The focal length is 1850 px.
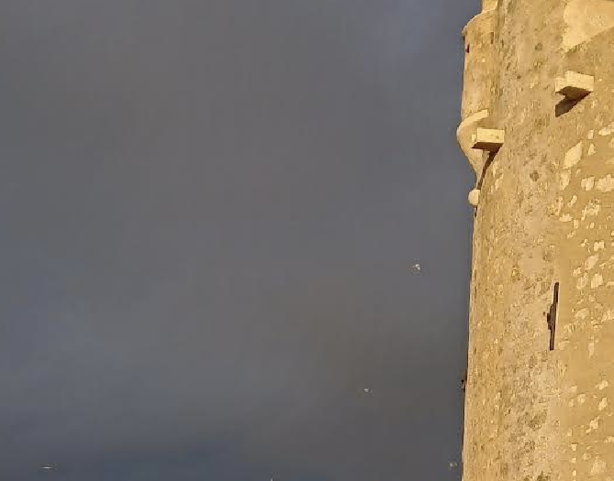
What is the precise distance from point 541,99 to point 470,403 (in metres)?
2.76

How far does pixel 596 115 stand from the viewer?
45.4 ft

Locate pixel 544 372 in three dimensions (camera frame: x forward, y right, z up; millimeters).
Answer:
(13955, 1788, -995)

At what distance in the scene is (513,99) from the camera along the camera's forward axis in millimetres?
15168

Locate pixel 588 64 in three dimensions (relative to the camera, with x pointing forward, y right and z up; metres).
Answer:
(14.02, 2.11, 1.32)

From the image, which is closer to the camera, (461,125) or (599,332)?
(599,332)

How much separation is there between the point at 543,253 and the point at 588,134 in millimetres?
991

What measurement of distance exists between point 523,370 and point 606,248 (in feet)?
4.41

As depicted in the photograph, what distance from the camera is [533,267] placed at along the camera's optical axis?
1435 centimetres

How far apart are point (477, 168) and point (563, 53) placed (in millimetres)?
2148

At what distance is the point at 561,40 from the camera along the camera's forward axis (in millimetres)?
14476

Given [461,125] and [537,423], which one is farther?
[461,125]

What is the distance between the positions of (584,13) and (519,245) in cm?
189

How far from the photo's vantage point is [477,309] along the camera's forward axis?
1563 cm

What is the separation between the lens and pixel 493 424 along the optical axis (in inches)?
582

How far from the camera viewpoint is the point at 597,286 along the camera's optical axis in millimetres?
13492

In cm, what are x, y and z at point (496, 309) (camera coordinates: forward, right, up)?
(1497, 153, -56)

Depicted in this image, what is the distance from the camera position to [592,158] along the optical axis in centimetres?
1382

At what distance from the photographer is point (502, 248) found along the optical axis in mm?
14956

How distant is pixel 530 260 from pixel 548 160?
78cm
